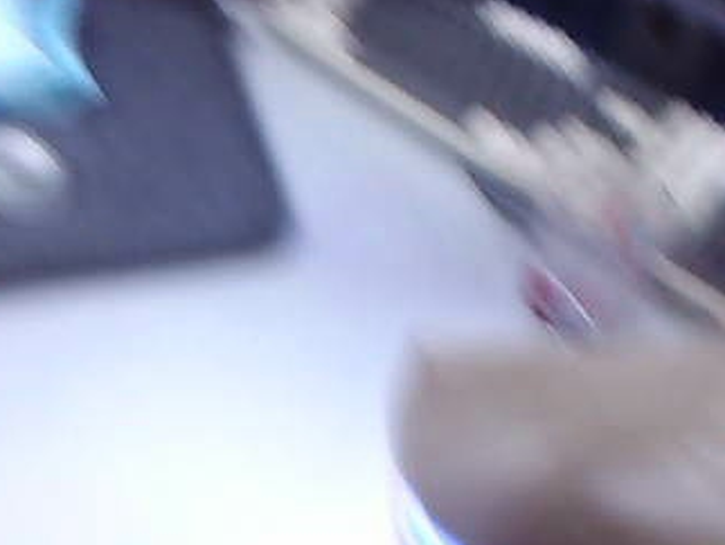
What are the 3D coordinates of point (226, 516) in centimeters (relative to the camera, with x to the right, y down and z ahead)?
(-6.9, 12.4, 52.9)

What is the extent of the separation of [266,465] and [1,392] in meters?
0.144

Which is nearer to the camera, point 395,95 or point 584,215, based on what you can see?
point 584,215

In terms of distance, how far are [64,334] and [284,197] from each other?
0.161m

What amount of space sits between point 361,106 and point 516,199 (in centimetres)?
14.8

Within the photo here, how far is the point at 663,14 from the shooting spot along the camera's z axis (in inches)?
28.28

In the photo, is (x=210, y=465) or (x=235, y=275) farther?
(x=235, y=275)

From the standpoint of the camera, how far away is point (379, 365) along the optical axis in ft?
1.997

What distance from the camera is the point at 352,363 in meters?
0.608

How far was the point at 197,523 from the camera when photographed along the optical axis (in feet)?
1.719

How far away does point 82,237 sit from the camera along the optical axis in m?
0.621

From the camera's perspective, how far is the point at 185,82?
0.731m

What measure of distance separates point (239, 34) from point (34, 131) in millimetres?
206

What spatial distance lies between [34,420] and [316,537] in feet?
0.524

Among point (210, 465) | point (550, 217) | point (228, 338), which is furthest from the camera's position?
point (550, 217)

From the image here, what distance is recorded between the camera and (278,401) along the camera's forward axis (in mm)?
582

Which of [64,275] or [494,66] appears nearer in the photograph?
[64,275]

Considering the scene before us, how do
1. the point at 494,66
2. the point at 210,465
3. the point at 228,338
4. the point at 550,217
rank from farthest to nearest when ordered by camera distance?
the point at 494,66 → the point at 550,217 → the point at 228,338 → the point at 210,465

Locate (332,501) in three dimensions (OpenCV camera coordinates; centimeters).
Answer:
(-1.6, 12.1, 54.1)

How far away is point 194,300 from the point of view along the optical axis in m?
0.628

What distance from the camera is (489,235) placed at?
69.9 centimetres

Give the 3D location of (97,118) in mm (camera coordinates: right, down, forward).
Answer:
(-168, -99, 692)

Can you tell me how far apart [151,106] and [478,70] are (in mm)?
231
